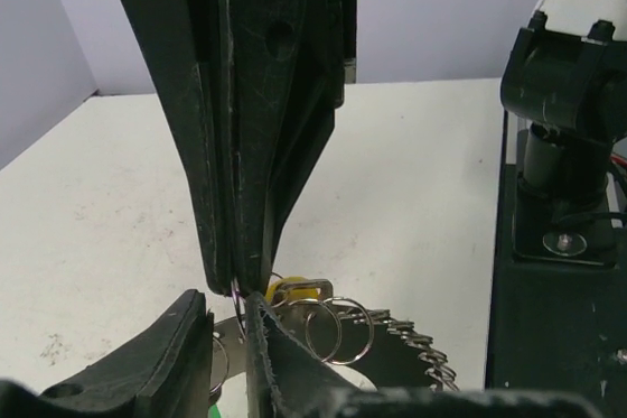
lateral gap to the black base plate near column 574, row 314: right 24 centimeters
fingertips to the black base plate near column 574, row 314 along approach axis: 10 centimeters
